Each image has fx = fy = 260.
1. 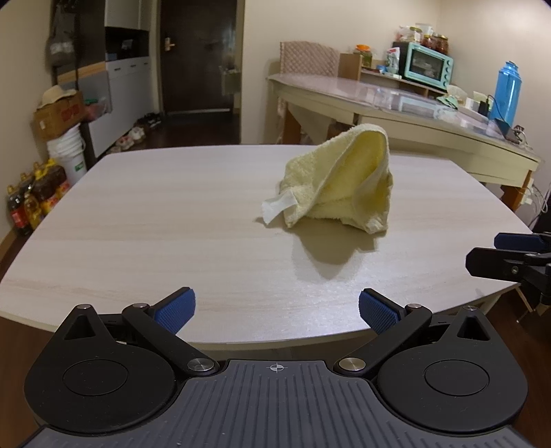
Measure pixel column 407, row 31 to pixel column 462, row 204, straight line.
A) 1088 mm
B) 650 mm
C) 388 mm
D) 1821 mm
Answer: D
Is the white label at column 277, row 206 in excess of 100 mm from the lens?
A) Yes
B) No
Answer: A
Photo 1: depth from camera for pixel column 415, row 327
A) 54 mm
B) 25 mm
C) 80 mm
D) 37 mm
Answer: C
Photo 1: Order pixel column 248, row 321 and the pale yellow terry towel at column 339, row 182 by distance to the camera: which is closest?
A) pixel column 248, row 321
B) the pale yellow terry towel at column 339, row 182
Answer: A
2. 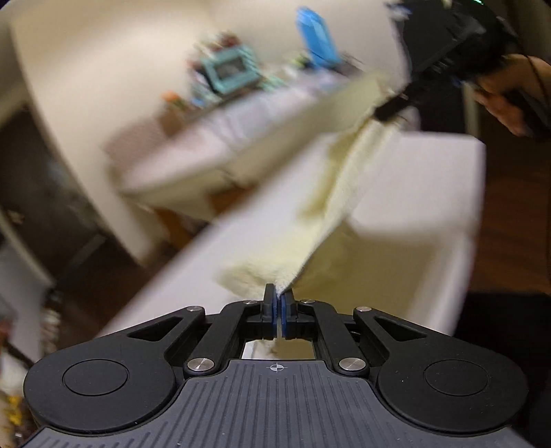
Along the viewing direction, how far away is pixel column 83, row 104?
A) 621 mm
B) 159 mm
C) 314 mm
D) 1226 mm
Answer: D
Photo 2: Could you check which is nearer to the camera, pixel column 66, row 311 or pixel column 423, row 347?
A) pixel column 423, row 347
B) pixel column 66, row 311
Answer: A
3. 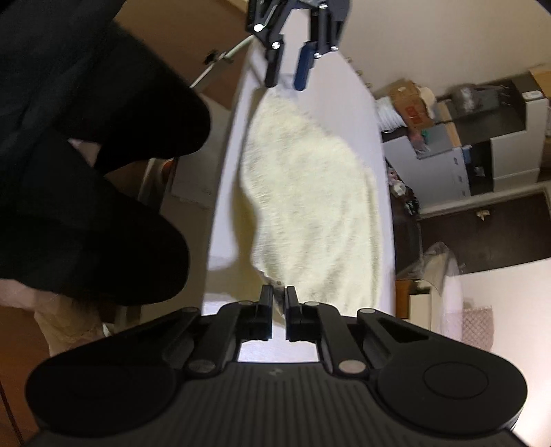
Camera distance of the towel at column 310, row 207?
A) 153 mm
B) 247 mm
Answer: B
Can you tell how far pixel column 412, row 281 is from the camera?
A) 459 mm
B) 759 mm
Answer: A
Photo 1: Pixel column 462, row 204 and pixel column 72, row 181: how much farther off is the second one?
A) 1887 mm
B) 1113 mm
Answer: B
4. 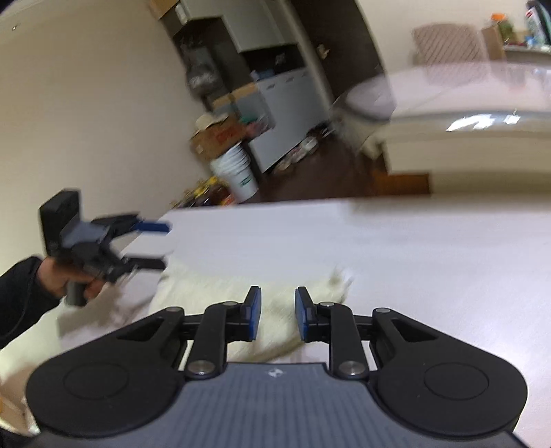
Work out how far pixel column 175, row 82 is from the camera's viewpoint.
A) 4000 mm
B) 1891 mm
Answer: B
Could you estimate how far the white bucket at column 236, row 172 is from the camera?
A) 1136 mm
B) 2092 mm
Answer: B
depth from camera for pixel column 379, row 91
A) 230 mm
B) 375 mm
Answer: B
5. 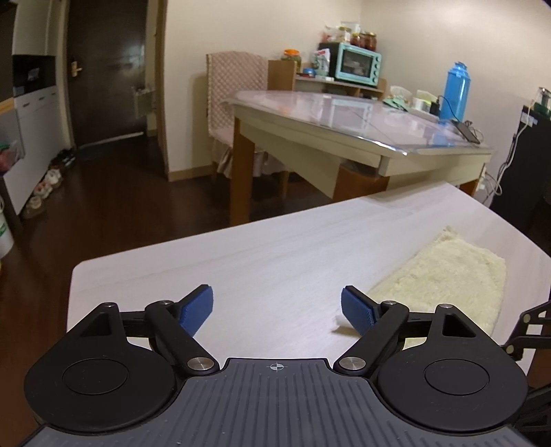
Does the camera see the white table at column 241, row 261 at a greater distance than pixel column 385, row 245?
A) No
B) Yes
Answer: A
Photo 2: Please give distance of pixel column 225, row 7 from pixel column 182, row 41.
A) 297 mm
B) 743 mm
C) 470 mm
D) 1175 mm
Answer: C
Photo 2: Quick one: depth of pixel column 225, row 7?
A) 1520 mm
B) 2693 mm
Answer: A
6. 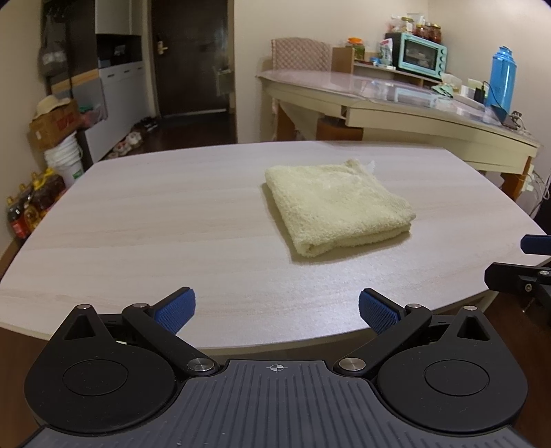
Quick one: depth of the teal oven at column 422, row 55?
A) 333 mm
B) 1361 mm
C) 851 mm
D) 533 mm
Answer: B
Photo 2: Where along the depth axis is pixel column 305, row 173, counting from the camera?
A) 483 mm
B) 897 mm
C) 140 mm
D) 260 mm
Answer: A
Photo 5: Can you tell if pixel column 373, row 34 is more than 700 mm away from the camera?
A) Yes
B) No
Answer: A
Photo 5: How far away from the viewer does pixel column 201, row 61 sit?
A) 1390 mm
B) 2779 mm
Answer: A
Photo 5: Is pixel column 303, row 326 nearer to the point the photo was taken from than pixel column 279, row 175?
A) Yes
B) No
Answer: A
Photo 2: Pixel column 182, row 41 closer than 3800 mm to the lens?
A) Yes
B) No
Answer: A
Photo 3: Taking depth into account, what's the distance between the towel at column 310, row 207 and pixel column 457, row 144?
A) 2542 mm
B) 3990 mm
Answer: A
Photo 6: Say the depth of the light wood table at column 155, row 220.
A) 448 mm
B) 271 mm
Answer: B
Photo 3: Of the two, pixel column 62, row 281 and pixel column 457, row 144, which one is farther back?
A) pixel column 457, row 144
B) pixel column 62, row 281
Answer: A
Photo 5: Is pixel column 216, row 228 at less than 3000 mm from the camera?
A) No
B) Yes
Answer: B
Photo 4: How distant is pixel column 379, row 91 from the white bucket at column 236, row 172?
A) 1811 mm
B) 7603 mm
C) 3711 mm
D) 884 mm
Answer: A
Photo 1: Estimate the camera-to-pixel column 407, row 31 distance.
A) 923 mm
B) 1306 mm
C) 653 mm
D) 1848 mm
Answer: B
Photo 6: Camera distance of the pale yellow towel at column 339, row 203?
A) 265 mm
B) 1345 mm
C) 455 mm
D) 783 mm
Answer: A
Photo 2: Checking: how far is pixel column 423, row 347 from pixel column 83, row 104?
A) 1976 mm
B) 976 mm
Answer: A
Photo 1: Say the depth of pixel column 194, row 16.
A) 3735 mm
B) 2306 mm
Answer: B
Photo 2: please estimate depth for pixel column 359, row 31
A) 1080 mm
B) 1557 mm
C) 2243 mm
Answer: A
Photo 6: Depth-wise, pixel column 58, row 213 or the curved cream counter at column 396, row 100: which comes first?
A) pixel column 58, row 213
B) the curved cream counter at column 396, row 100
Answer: A
